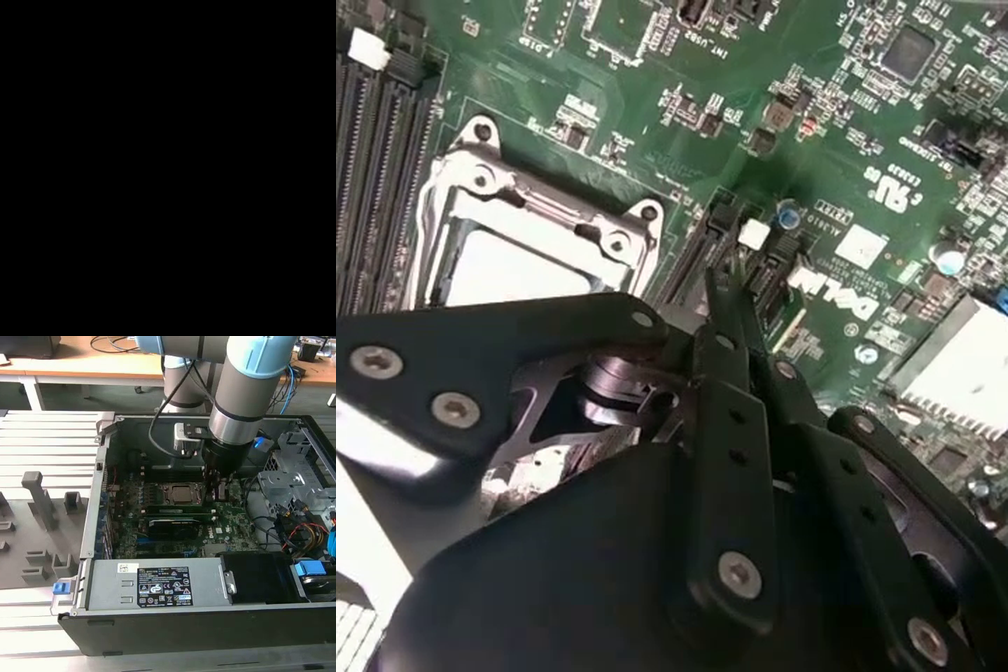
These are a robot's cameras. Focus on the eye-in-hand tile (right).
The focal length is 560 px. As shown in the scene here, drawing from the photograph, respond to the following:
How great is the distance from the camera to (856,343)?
20.0 centimetres

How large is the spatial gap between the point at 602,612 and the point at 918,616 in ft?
0.131

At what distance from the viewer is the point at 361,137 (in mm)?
170

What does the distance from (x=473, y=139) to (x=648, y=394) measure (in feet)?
0.344

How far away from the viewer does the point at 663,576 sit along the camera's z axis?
0.069 metres

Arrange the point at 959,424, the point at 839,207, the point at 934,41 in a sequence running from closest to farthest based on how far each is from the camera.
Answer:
1. the point at 934,41
2. the point at 839,207
3. the point at 959,424

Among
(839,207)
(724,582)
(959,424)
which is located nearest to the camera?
(724,582)

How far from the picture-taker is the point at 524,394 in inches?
3.84

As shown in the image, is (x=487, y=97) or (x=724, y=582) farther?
(x=487, y=97)

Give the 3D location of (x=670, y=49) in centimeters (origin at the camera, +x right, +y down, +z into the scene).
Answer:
(0.0, -8.0, 15.3)

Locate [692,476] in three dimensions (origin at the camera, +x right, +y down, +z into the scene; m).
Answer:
(0.003, 0.020, 0.079)

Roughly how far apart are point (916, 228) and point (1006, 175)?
1.15 inches

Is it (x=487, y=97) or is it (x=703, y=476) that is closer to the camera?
(x=703, y=476)

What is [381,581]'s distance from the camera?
0.238ft

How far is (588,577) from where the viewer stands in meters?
0.065

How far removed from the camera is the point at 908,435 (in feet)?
0.725

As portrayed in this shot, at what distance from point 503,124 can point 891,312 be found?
0.142m

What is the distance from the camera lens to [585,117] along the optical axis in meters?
0.165

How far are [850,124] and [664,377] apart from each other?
0.325 ft

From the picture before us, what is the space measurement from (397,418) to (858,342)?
0.544 feet

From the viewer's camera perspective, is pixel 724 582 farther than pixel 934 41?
No

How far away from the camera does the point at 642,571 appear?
0.225 ft

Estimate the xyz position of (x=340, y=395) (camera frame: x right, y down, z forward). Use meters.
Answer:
(-0.040, 0.007, 0.068)
